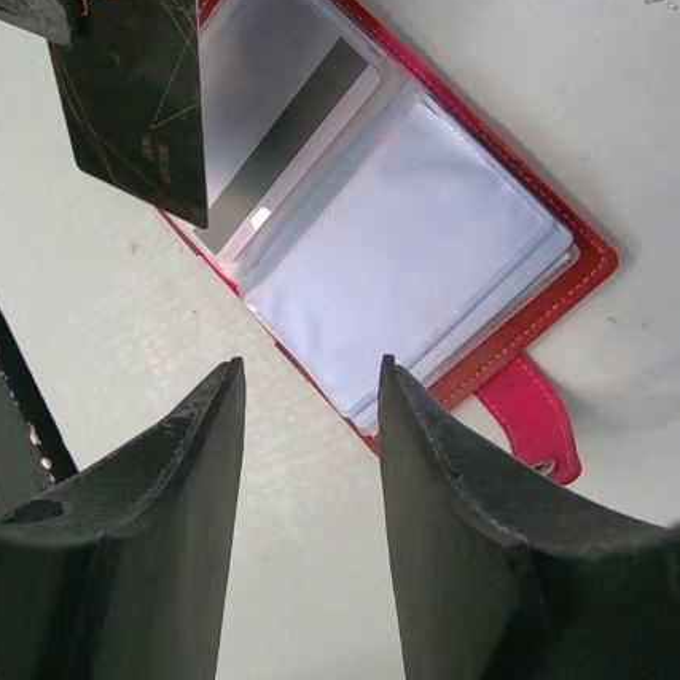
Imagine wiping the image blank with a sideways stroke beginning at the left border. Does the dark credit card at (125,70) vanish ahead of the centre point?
yes
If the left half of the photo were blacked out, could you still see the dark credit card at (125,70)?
no
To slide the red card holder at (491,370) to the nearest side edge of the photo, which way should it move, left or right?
right
